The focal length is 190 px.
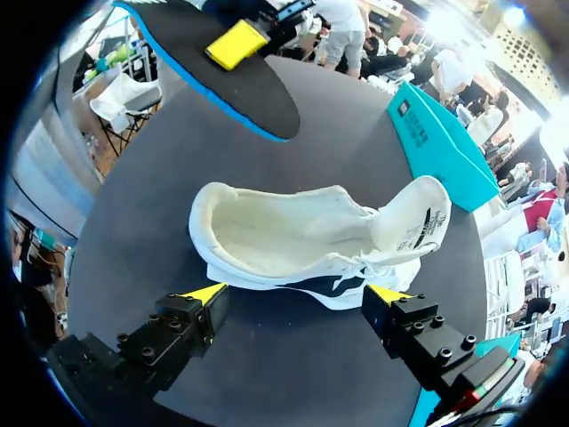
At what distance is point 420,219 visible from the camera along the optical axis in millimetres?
121

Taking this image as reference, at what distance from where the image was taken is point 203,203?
11.8 cm

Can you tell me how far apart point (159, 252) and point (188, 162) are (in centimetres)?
15.3

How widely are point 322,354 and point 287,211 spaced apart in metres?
0.183

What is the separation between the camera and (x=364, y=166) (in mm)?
348

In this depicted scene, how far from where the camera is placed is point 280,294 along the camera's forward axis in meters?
0.213

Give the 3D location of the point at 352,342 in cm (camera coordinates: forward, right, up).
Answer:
(20.2, 7.4, -16.5)

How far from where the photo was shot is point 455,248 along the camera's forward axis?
12.77 inches

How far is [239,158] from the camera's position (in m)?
0.286

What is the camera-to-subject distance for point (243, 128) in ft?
1.051

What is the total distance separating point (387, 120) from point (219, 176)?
1.708 ft

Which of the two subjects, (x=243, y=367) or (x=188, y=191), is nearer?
(x=243, y=367)

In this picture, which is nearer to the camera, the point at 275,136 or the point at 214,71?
the point at 214,71

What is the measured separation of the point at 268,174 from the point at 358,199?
154 millimetres

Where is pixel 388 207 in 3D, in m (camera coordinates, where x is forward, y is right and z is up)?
(0.152, 0.081, 0.010)

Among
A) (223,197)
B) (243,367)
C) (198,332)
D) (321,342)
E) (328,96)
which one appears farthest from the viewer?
(328,96)

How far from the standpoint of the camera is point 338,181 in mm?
312

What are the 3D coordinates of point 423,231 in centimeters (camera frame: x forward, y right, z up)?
(11.1, 9.0, -0.9)

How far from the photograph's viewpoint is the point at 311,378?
17.1cm

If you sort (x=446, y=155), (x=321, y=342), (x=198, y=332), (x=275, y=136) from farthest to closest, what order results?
(x=446, y=155), (x=321, y=342), (x=275, y=136), (x=198, y=332)

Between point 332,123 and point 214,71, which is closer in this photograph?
point 214,71

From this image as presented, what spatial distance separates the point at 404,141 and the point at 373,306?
1.615 feet

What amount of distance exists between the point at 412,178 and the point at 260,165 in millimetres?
348
